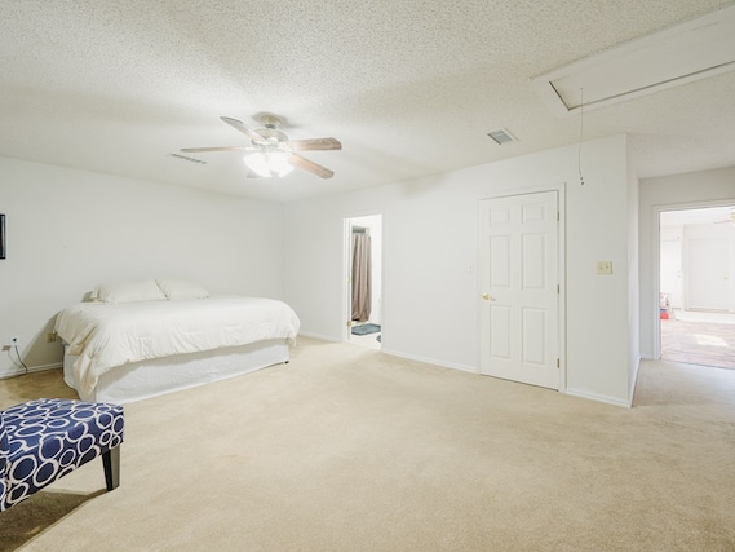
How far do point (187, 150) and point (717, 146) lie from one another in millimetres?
4856

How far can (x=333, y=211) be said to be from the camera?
5.50m

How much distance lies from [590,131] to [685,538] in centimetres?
285

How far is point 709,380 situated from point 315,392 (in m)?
4.17

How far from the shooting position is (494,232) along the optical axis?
366 centimetres

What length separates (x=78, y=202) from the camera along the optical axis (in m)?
4.37

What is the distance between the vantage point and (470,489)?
5.84ft

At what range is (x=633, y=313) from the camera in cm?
329

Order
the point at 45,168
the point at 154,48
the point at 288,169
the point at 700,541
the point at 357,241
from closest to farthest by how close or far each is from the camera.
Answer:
the point at 700,541 < the point at 154,48 < the point at 288,169 < the point at 45,168 < the point at 357,241

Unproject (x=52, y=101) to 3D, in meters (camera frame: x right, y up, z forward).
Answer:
(-2.29, 1.28, 2.56)

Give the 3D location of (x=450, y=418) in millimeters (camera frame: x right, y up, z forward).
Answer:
(675, -1142, 2653)

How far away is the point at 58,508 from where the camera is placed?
173cm

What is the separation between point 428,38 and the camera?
175 centimetres

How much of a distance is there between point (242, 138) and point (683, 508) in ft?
13.2

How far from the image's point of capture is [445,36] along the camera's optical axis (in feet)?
5.69

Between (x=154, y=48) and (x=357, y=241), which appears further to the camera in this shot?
(x=357, y=241)

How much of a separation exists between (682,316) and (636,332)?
5.85 metres

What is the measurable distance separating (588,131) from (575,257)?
44.4 inches

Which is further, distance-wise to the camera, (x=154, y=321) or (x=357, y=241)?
(x=357, y=241)

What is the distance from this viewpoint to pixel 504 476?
1.88m

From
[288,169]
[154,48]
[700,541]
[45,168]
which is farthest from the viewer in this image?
[45,168]

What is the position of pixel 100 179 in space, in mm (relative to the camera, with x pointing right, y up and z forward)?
(-3448, 1260, 4514)
